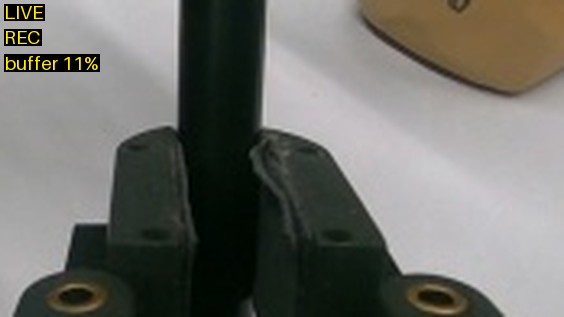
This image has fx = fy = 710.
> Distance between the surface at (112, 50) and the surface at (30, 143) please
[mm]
roughly 54 mm
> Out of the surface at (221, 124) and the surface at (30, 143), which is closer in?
the surface at (221, 124)
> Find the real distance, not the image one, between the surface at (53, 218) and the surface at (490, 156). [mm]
roughly 127 mm
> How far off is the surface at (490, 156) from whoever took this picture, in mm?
roughly 219 mm
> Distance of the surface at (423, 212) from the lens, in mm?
roughly 196 mm
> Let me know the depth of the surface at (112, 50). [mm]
roughly 234 mm
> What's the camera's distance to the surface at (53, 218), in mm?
roughly 173 mm
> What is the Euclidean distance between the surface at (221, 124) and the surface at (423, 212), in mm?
roughly 121 mm
